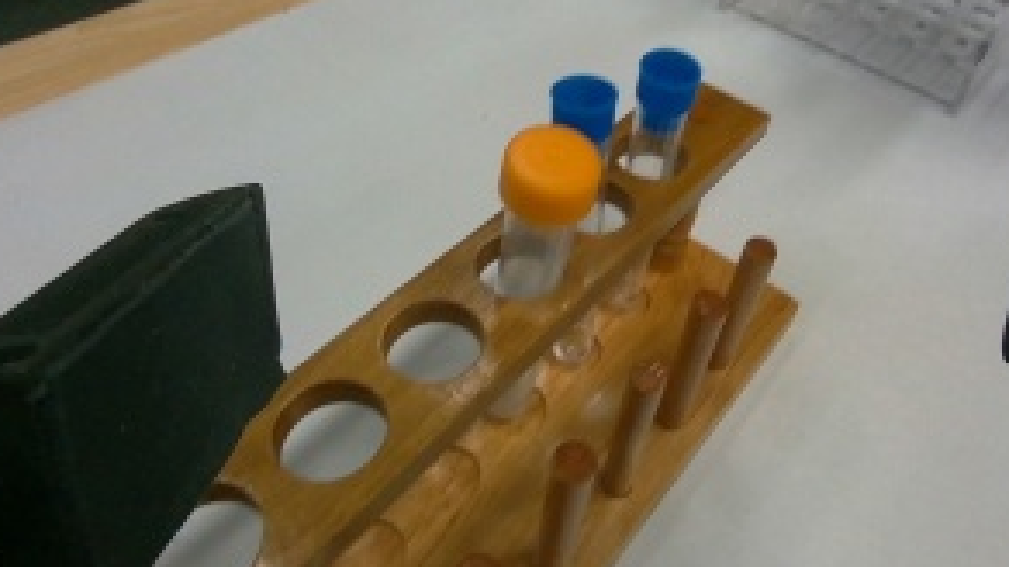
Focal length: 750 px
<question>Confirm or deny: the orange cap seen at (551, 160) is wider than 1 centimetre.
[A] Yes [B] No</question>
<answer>[A]</answer>
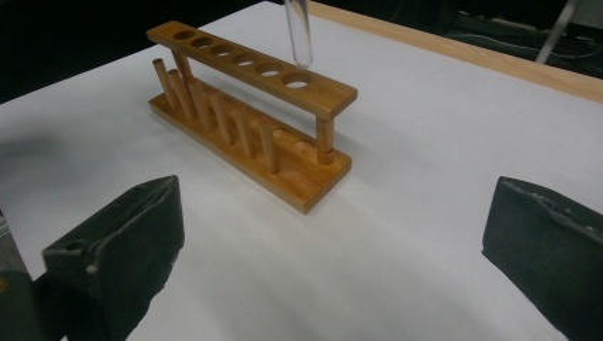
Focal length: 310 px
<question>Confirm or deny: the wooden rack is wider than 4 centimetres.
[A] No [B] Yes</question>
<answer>[B]</answer>
